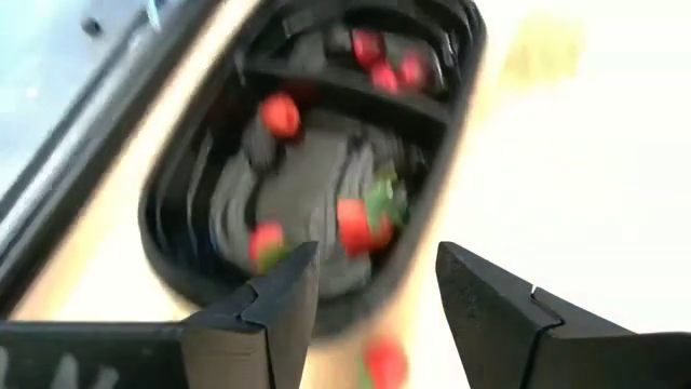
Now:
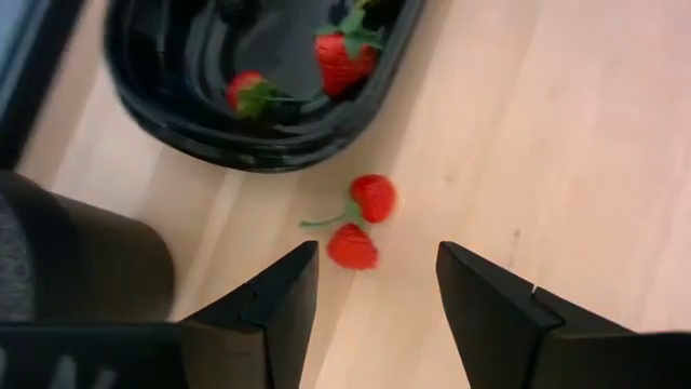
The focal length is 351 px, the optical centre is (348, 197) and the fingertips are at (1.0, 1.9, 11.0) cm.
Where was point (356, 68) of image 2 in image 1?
[377, 240]
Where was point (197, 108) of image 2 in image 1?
[218, 267]
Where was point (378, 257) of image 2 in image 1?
out of view
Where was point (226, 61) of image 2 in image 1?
[250, 210]
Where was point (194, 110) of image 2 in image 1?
[216, 270]
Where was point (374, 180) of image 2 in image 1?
[388, 351]
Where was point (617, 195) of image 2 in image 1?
out of view
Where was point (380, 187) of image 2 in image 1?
[394, 359]
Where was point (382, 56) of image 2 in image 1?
[404, 232]
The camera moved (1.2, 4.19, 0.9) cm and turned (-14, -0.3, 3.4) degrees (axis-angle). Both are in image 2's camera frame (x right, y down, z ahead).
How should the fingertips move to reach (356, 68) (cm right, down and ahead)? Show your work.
In image 1: (377, 240)
Lens distortion: small
Corrected for the turn = (377, 240) rotated by (14, 0.3, -3.4) degrees = (379, 152)
Shift in y = 152 - 68 = 84 px
Pixels from centre = 152 - 197 = -45 px
Depth = (focal length × move down - pixels from centre × move ahead) / shift = (351 × 4.19 - (-45) × 0.9) / 84 = (1470.69 - (-40.5)) / 84 = 1511.19 / 84 = 18.0 cm
Right of the camera = (x - centre x) × depth / focal length = (356 - 348) × 18.0 / 351 = 0.4 cm
Down from the camera = (y - centre y) × depth / focal length = (68 - 197) × 18.0 / 351 = -6.6 cm
From the fingertips = (right, down, depth) - fingertips = (0.4, -6.6, 18.0) - (1.0, 1.9, 11.0) = (-0.6, -8.5, 7.0) cm
Would closing now pinch that exact spot? no
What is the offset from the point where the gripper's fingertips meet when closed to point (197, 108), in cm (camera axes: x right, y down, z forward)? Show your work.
In image 1: (218, 267)
Lens distortion: small
Corrected for the turn = (218, 267) rotated by (14, 0.3, -3.4) degrees = (225, 188)
Shift in y = 188 - 108 = 80 px
Pixels from centre = 188 - 197 = -9 px
Depth = (focal length × move down - pixels from centre × move ahead) / shift = (351 × 4.19 - (-9) × 0.9) / 80 = (1470.69 - (-8.1)) / 80 = 1478.79 / 80 = 18.5 cm
Right of the camera = (x - centre x) × depth / focal length = (197 - 348) × 18.5 / 351 = -8.0 cm
Down from the camera = (y - centre y) × depth / focal length = (108 - 197) × 18.5 / 351 = -4.7 cm
From the fingertips = (right, down, depth) - fingertips = (-8.0, -4.7, 18.5) - (1.0, 1.9, 11.0) = (-9.0, -6.6, 7.5) cm
Would closing now pinch that exact spot? no
